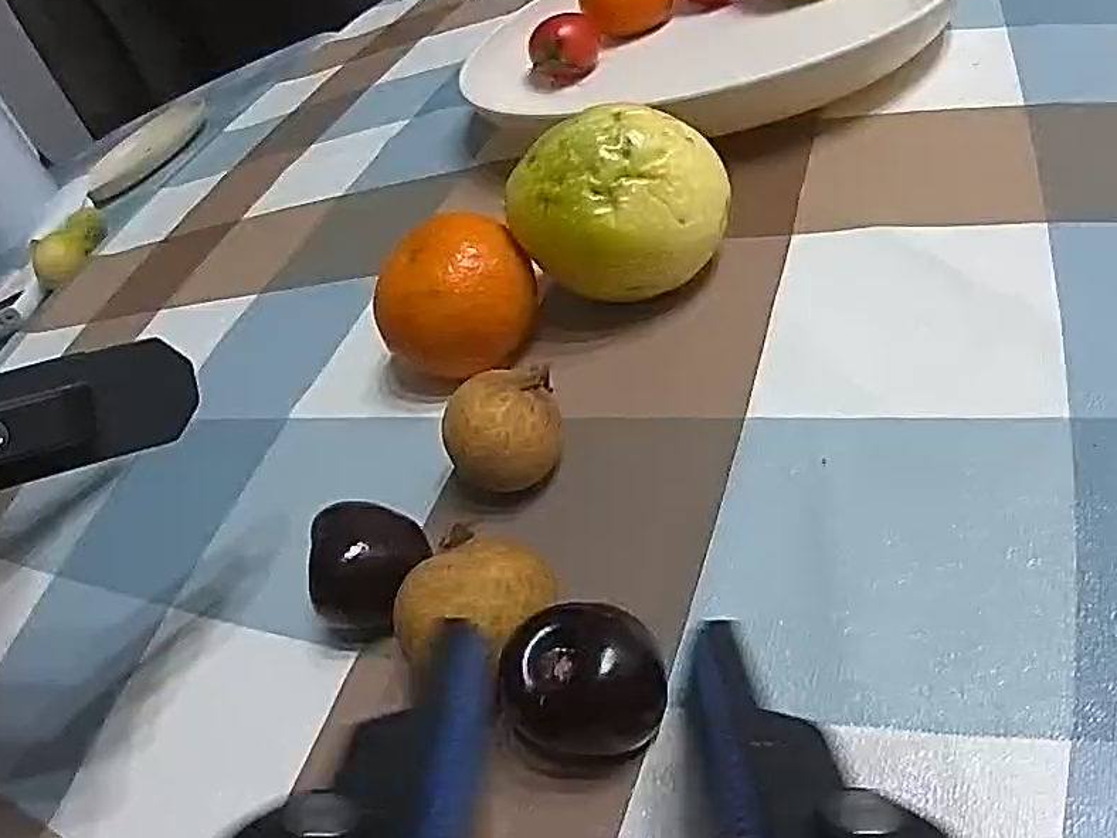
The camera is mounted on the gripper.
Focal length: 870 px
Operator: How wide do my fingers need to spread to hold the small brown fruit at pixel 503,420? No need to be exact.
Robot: 24 mm
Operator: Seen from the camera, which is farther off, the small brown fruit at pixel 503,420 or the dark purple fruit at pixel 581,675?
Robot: the small brown fruit
